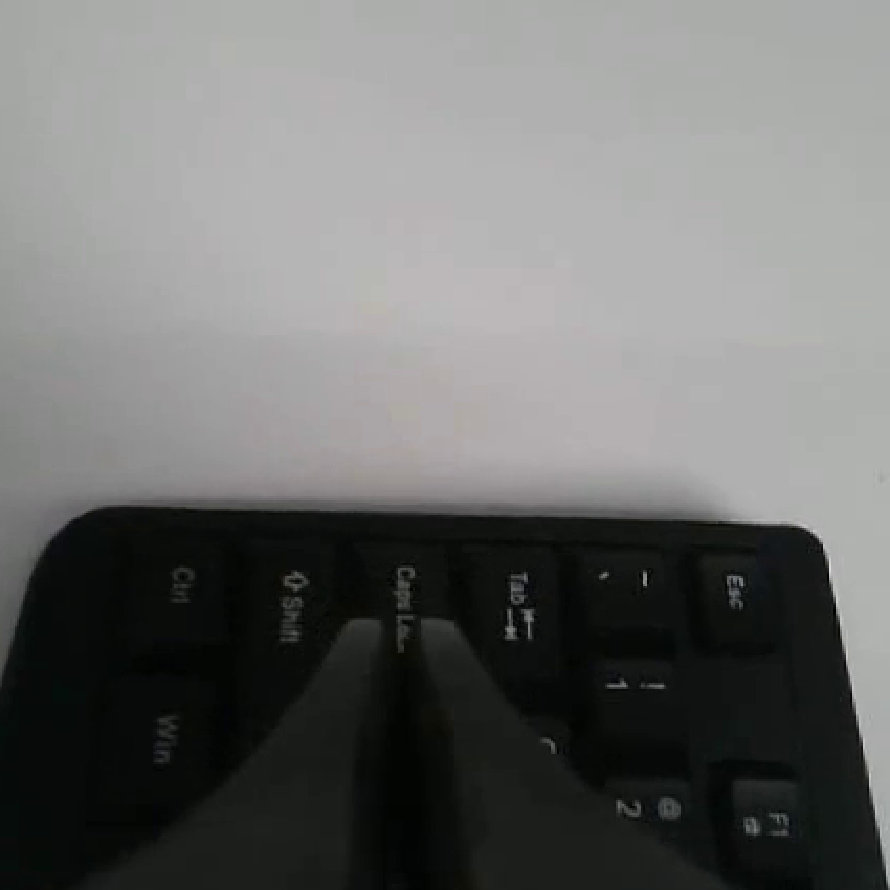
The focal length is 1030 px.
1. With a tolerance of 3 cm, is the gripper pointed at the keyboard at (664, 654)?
No
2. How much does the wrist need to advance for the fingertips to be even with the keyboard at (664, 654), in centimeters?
5.0
